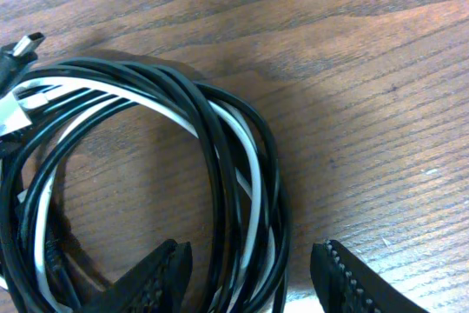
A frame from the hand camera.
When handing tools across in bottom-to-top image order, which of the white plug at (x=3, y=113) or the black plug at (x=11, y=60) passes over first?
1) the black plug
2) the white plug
2
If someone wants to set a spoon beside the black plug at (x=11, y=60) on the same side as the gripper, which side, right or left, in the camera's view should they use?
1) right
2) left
1
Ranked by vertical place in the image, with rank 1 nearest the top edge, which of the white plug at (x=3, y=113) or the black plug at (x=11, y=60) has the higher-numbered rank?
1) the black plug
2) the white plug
2
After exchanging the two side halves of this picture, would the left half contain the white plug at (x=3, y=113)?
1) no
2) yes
1
